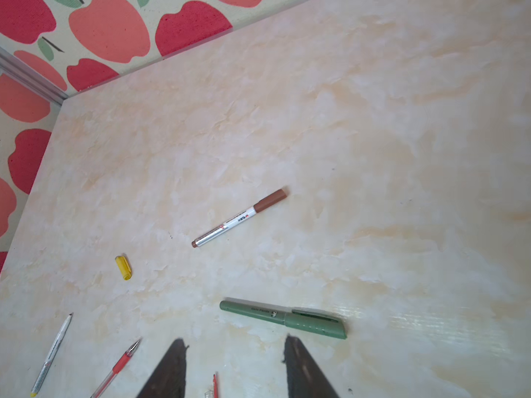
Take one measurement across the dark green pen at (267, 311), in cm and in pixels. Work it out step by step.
Actual size ≈ 13.5 cm
Opposite edges: (221, 301), (344, 329)
Size in pixels = √((344 − 221)² + (329 − 301)²) = 126 px
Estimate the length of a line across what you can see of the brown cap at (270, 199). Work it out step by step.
Actual size ≈ 4.1 cm
Opposite edges: (254, 209), (284, 192)
Size in pixels = √((284 − 254)² + (209 − 192)²) = 34 px
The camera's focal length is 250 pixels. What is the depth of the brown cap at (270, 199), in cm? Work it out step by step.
Depth = focal length × actual size / size in pixels = 250 × 4.1 / 34 = 30.1 cm
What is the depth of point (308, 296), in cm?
26.1
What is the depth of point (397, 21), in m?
0.304
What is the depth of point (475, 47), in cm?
25.5
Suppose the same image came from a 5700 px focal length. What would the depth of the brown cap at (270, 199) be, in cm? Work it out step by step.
Depth = focal length × actual size / size in pixels = 5700 × 4.1 / 34 = 687.4 cm
